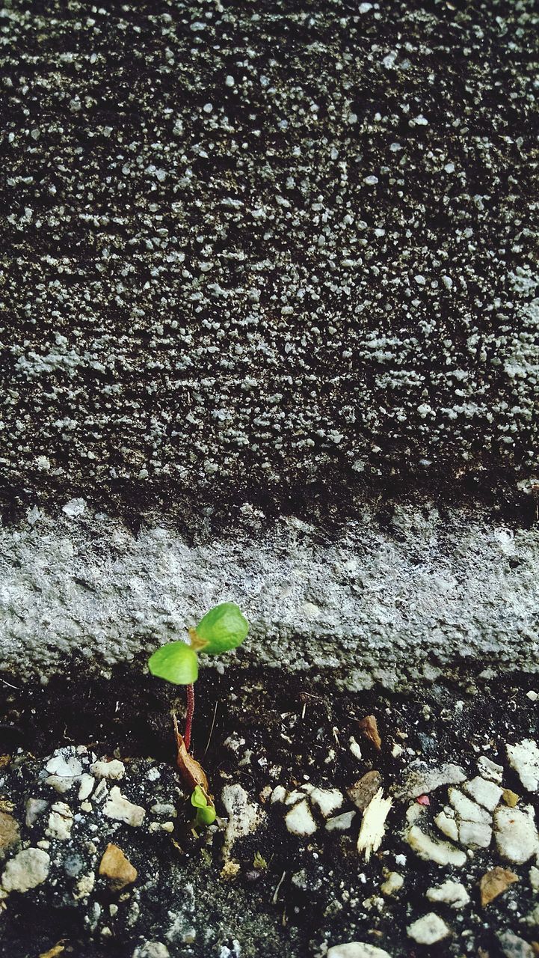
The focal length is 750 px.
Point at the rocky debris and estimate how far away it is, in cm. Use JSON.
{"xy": [374, 824], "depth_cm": 15.8}
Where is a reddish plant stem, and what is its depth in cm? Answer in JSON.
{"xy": [188, 715], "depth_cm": 16.2}
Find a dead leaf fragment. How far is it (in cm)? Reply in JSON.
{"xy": [190, 766], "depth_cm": 16.2}
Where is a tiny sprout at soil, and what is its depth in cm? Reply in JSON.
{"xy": [186, 673], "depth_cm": 14.7}
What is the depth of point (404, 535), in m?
0.182
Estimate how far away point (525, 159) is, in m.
0.156
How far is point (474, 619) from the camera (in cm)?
17.8
